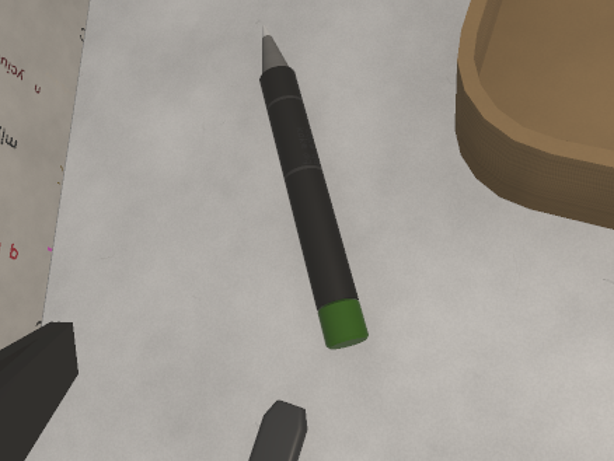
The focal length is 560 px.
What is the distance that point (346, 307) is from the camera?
18.7 cm

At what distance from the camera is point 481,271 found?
0.195 metres

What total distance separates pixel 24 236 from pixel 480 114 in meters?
0.518

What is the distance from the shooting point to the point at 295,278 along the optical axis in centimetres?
21.0

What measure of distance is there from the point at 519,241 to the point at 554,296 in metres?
0.022

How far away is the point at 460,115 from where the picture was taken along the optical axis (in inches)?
7.42

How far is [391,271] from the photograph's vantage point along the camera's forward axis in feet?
0.663

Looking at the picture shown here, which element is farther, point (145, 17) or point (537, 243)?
point (145, 17)

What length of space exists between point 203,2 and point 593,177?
0.618ft

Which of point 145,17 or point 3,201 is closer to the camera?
point 145,17

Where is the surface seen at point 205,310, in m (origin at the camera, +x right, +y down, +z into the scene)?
(-0.038, 0.030, 0.214)

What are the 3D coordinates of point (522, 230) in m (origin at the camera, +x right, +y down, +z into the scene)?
(0.076, 0.000, 0.196)

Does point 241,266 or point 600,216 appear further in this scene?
point 241,266

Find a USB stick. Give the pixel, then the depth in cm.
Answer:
[276,447], 18.5 cm

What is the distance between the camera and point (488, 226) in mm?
199

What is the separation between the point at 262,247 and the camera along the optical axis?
0.216m

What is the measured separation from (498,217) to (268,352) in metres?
0.095

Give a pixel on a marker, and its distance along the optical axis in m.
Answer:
(310, 203), 0.201 m

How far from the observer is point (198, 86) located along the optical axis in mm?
247
